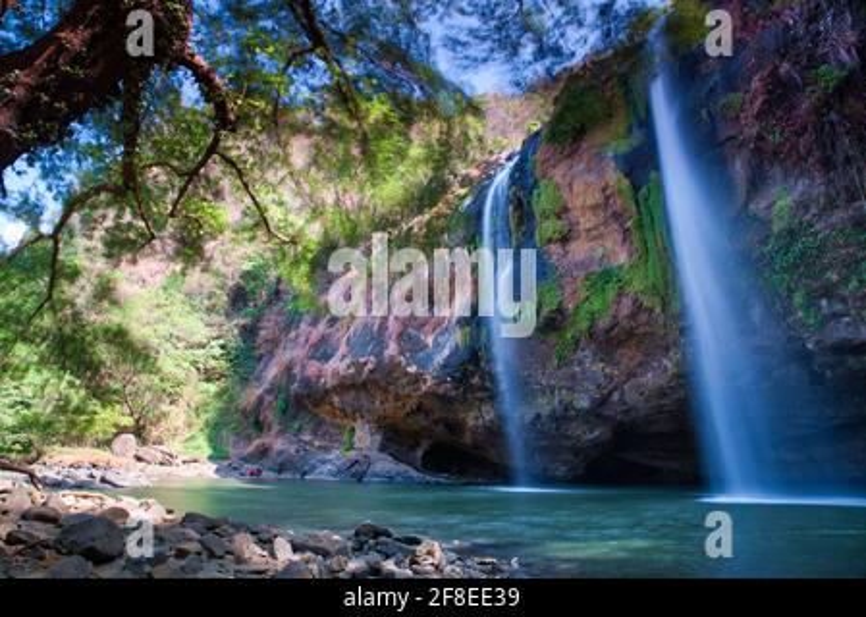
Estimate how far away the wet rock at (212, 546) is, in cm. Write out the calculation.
Opposite edges: (203, 535), (225, 557)
Actual size ~ 22.6 cm
Size in pixels = sqrt((225 - 203)**2 + (557 - 535)**2) = 31 px
Focal length ~ 710 px
Depth = focal length * actual size / size in pixels = 710 * 22.6 / 31 = 517.6 cm
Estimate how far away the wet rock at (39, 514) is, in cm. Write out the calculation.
Opposite edges: (23, 511), (61, 517)
Actual size ~ 30.5 cm
Size in pixels = sqrt((61 - 23)**2 + (517 - 511)**2) = 38 px
Depth = focal length * actual size / size in pixels = 710 * 30.5 / 38 = 569.9 cm
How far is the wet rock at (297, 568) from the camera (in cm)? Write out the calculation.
Opposite edges: (274, 574), (314, 574)
Actual size ~ 25.3 cm
Size in pixels = 314 - 274 = 40 px
Depth = focal length * actual size / size in pixels = 710 * 25.3 / 40 = 449.1 cm
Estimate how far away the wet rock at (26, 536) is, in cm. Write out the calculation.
Opposite edges: (2, 538), (43, 539)
Actual size ~ 26.8 cm
Size in pixels = sqrt((43 - 2)**2 + (539 - 538)**2) = 41 px
Depth = focal length * actual size / size in pixels = 710 * 26.8 / 41 = 464.1 cm
